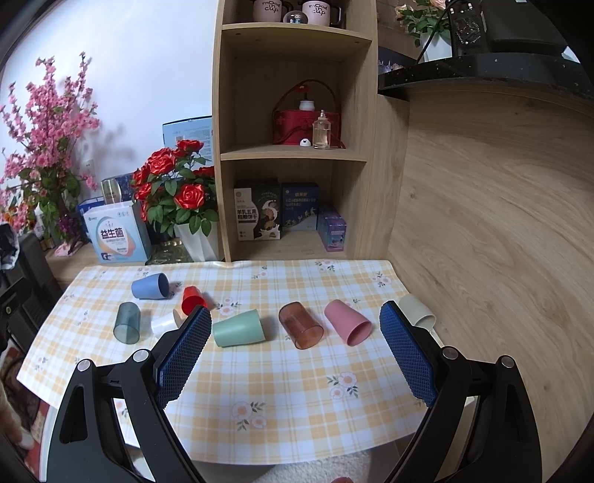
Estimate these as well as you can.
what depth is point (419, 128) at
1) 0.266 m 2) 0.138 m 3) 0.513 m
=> 3
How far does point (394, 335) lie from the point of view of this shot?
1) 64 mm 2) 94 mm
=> 2
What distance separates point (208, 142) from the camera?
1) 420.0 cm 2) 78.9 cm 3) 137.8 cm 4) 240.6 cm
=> 2
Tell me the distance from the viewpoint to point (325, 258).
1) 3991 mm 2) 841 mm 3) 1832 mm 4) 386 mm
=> 2
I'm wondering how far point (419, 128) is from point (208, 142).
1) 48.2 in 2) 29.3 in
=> 2
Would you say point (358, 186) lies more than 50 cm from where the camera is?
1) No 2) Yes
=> 2
